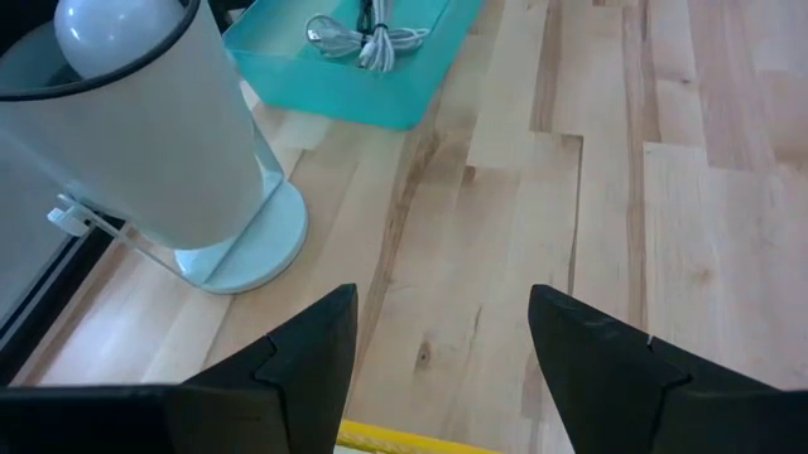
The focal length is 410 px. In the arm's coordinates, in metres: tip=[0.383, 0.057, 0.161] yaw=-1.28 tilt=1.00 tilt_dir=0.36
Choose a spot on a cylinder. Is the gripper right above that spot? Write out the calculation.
Cylinder: at (139, 126)
Spot straight below the gripper: (457, 426)
Gap right in the image ≈ -0.119 m
Gap up in the image ≈ 0.083 m
Image right, in the arm's axes = (cos(yaw), sin(yaw)) = (cos(-1.28), sin(-1.28)) = (0.287, -0.958)
Image up, in the arm's axes = (-sin(yaw), cos(yaw)) = (0.958, 0.287)
Move = gap right × image right + gap up × image up = -0.119 × (0.287, -0.958) + 0.083 × (0.958, 0.287) = (0.045, 0.138) m
New position = tip + move = (0.383, 0.057) + (0.045, 0.138) = (0.428, 0.195) m
Length of the move = √(0.045² + 0.138²) = 0.145 m
Lined up (within 0.02 m)? 0.145 ≥ 0.02, so no
